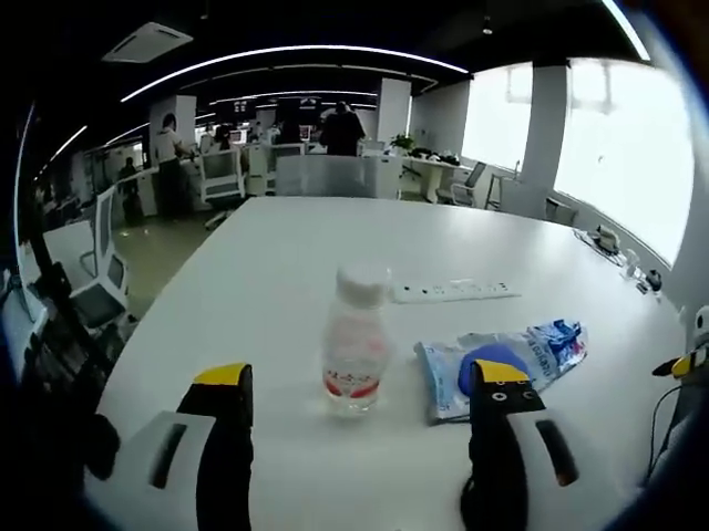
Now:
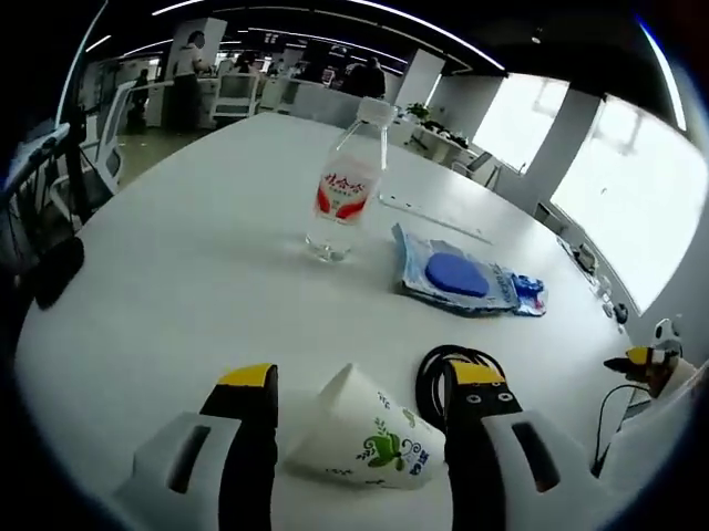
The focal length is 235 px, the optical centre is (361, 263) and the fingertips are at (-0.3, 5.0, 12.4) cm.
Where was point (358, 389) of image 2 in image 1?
out of view
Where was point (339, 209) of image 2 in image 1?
[352, 393]
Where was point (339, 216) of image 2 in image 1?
[354, 396]
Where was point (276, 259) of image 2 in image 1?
[304, 425]
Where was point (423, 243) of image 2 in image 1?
[451, 349]
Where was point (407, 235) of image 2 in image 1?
[431, 349]
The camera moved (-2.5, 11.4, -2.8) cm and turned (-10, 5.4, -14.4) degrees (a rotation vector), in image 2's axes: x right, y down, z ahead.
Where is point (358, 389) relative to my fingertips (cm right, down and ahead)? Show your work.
Match in image 1: out of view, so can't triangulate
Estimated depth ≈ 11.1 cm
Right of the camera ≈ -0.2 cm
Down from the camera ≈ 6.7 cm
From the fingertips = (right, down, depth) − fingertips = (-0.2, 6.7, 11.1) − (-0.3, 5.0, 12.4) = (0.1, 1.7, -1.3) cm
Would the fingertips close on that exact spot? maybe
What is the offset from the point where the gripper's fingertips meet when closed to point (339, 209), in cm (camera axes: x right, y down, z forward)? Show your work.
Match in image 1: (352, 393)
Lens distortion: too large to triangulate
Estimated depth ≈ 20.5 cm
Right of the camera = (x − centre x) × depth / focal length = (339 − 361) × 20.5 / 235 = -1.9 cm
Down from the camera = (y − centre y) × depth / focal length = (209 − 263) × 20.5 / 235 = -4.7 cm
From the fingertips = (right, down, depth) − fingertips = (-1.9, -4.7, 20.5) − (-0.3, 5.0, 12.4) = (-1.6, -9.7, 8.1) cm
Would the fingertips close on that exact spot? no
